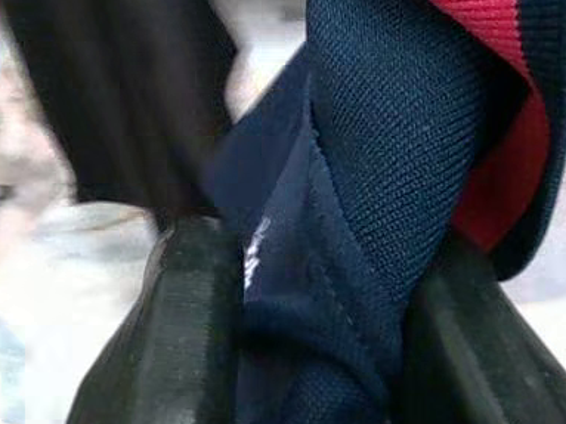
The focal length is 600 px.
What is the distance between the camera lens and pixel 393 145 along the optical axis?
70mm

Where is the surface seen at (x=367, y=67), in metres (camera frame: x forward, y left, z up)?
(0.072, -0.010, 0.018)

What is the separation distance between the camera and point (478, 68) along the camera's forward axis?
2.70 inches

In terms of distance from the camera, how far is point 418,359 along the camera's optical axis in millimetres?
67

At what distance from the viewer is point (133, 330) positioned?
0.210 feet

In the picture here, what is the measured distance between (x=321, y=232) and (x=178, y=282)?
0.019 meters

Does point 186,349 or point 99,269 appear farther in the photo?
point 99,269

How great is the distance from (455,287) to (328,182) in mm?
19

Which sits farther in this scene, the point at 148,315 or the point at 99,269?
the point at 99,269

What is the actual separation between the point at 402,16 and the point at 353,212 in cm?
2.4

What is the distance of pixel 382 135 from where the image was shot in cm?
7.1

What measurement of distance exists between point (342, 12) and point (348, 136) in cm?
1.6

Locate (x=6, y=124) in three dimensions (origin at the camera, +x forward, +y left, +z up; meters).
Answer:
(1.102, 0.520, 0.164)

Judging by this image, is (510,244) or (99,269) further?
(99,269)

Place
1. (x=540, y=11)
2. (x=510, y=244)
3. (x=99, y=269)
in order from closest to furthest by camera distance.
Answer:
1. (x=540, y=11)
2. (x=510, y=244)
3. (x=99, y=269)

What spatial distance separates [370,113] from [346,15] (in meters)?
0.013

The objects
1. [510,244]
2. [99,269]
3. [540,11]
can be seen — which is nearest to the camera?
[540,11]

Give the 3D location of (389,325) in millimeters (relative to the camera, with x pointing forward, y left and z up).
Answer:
(70, -12, -13)

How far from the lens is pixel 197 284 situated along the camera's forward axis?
6.9cm

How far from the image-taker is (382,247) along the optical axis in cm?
7.0

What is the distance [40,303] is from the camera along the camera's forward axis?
87.2cm

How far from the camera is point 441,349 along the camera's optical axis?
63 mm

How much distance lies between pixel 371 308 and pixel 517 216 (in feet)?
0.085
